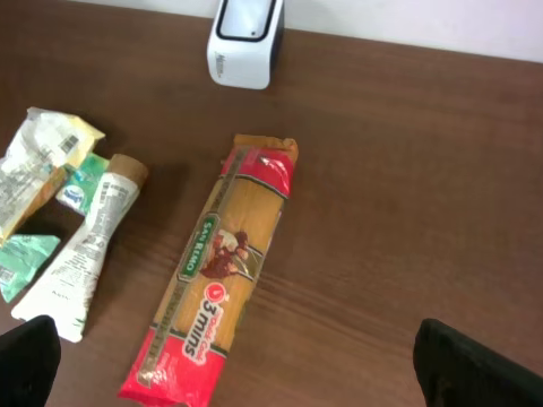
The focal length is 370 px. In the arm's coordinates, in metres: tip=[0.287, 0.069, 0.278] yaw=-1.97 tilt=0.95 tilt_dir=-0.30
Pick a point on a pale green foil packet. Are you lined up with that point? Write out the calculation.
Pale green foil packet: pixel (10, 261)
Where the gripper would land, going straight down: (278, 389)
Error right in the image ~ -0.289 m
Error up in the image ~ 0.123 m
Image right, in the arm's axes = (cos(yaw), sin(yaw)) = (cos(-1.97), sin(-1.97)) = (-0.389, -0.921)
Image up, in the arm's axes = (-sin(yaw), cos(yaw)) = (0.921, -0.389)
Move = error right * image right + error up * image up = -0.289 * (-0.389, -0.921) + 0.123 * (0.921, -0.389) = (0.226, 0.218) m
Goal = tip + move = (0.287, 0.069) + (0.226, 0.218) = (0.513, 0.287) m
Length of the move = sqrt(0.226**2 + 0.218**2) = 0.314 m
Lined up (within 0.02 m)? 0.314 >= 0.02, so no
